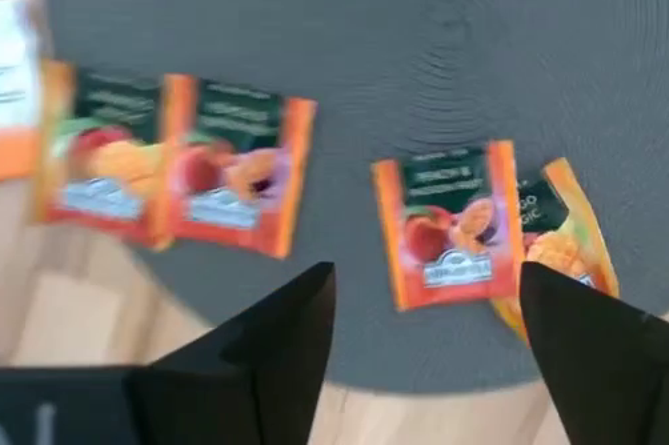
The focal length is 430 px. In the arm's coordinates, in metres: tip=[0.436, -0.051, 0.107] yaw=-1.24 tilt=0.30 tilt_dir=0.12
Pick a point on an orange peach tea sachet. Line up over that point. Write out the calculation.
Orange peach tea sachet: at (445, 191)
Where the gripper would land: (399, 236)
Offset right in the image ≈ 0.023 m
Offset up in the image ≈ 0.023 m
Image right, in the arm's axes = (cos(yaw), sin(yaw)) = (cos(-1.24), sin(-1.24)) = (0.325, -0.946)
Image up, in the arm's axes = (-sin(yaw), cos(yaw)) = (0.946, 0.325)
Move = offset right × image right + offset up × image up = 0.023 × (0.325, -0.946) + 0.023 × (0.946, 0.325) = (0.029, -0.014) m
Goal = tip + move = (0.436, -0.051) + (0.029, -0.014) = (0.465, -0.065) m
Distance to move = √(0.029² + (-0.014)²) = 0.032 m
Lined up before moving (within 0.02 m)? 0.032 ≥ 0.02, so no
